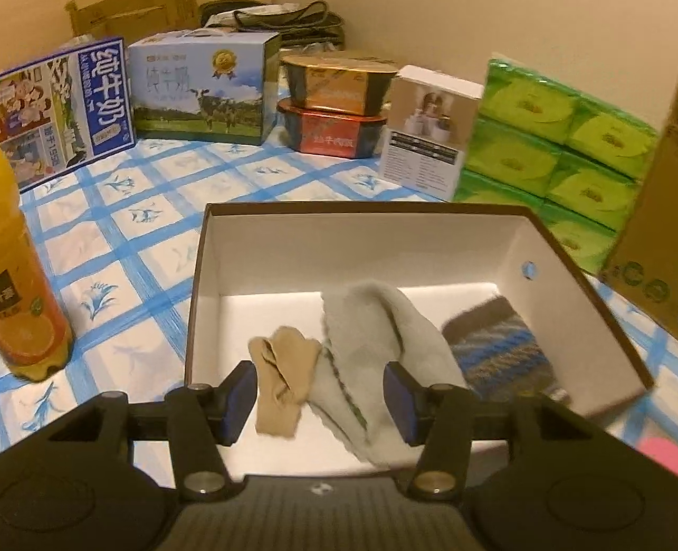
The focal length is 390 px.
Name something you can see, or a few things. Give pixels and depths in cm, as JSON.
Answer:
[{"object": "pale grey sock", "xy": [373, 355], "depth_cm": 33.7}, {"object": "open box", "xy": [560, 300], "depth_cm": 35.8}, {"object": "green tissue packs", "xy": [548, 151], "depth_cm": 47.3}, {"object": "milk cartons", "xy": [204, 93], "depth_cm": 63.5}, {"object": "beige stocking", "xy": [281, 378], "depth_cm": 33.6}]

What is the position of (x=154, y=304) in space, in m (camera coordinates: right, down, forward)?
(-0.198, 0.031, 0.391)

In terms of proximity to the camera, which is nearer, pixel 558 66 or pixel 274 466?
pixel 274 466

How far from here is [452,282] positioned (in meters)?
0.459

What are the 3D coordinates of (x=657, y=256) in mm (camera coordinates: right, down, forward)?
(463, -26, 431)

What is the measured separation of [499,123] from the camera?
0.483 meters

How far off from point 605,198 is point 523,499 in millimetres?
562

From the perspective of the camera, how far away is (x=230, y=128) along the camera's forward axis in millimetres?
680

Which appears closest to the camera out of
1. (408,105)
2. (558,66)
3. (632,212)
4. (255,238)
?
(255,238)

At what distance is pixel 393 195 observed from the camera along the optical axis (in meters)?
0.613

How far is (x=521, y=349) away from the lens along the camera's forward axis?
0.364 metres

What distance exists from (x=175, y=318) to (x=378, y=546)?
376mm

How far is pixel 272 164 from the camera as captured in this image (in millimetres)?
649

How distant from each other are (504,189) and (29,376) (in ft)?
2.081

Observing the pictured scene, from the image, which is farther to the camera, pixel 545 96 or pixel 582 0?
pixel 582 0

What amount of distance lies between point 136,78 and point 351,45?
0.946 metres

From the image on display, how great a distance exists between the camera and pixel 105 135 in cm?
60.8

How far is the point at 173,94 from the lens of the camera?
0.635 meters
